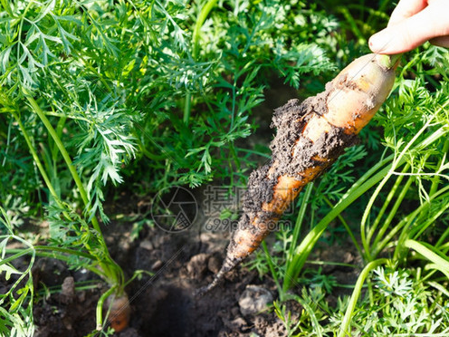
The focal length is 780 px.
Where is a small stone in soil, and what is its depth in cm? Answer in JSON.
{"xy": [254, 300], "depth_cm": 54.9}
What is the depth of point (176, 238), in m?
0.584
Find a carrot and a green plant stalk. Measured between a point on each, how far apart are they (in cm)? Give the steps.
Carrot: at (307, 148), depth ~ 48.7 cm
Green plant stalk: at (108, 263), depth ~ 53.1 cm
Gap across the image ~ 15.0 cm
Depth gap = 53.1 - 48.7 = 4.4 cm
Total distance = sqrt(gap across the image**2 + depth gap**2) = sqrt(15.0**2 + 4.4**2) = 15.6 cm
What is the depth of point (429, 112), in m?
0.471
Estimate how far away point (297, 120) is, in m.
0.488
